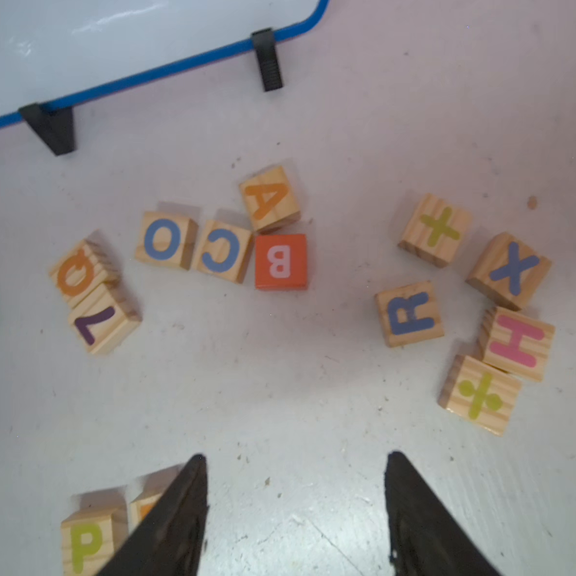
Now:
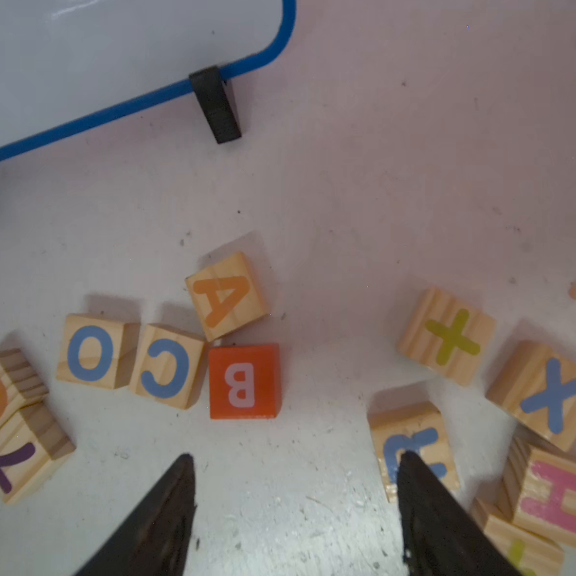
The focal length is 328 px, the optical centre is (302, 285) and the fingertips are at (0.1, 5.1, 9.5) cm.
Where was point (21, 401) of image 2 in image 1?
[105, 276]
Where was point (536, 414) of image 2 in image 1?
[501, 281]
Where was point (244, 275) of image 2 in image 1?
[283, 182]
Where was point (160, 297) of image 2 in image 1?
[215, 205]
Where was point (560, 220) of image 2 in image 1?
[521, 152]
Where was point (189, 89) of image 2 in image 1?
[248, 47]
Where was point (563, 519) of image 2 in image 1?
[520, 357]
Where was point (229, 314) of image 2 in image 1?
[272, 210]
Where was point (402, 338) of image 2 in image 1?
[401, 233]
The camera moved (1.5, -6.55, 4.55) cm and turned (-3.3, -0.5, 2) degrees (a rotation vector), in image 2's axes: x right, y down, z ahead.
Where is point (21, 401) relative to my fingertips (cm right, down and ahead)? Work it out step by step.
Match in image 1: (105, 276)
Lens distortion: small
Without the rotation = (105, 276) rotated by (3.3, 0.5, -2) degrees = (108, 264)
Parallax in y = 264 - 401 = -137 px
Pixels from centre = 264 - 285 = -21 px
Depth = (focal length * move down - pixels from centre * move ahead) / parallax = (328 * (-6.55) - (-21) * 4.55) / (-137) = (-2148.4 - (-95.55)) / (-137) = -2052.85 / (-137) = 15.0 cm
Right of the camera ≈ -12.9 cm
Down from the camera ≈ 5.0 cm
From the fingertips = (right, down, depth) - fingertips = (-12.9, 5.0, 15.0) - (0.1, 5.1, 9.5) = (-13.0, -0.1, 5.5) cm
Is that point where the fingertips would close? no
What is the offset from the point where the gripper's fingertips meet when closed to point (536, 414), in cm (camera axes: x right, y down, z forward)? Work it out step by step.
Match in image 1: (501, 281)
Lens distortion: small
Without the rotation = (501, 281) rotated by (3.3, 0.5, -2) degrees = (505, 255)
Parallax in y = 255 - 414 = -159 px
Pixels from centre = 255 - 285 = -30 px
Depth = (focal length * move down - pixels from centre * move ahead) / parallax = (328 * (-6.55) - (-30) * 4.55) / (-159) = (-2148.4 - (-136.5)) / (-159) = -2011.9 / (-159) = 12.7 cm
Right of the camera ≈ 9.1 cm
Down from the camera ≈ 4.6 cm
From the fingertips = (right, down, depth) - fingertips = (9.1, 4.6, 12.7) - (0.1, 5.1, 9.5) = (9.0, -0.5, 3.2) cm
Is that point where the fingertips would close? no
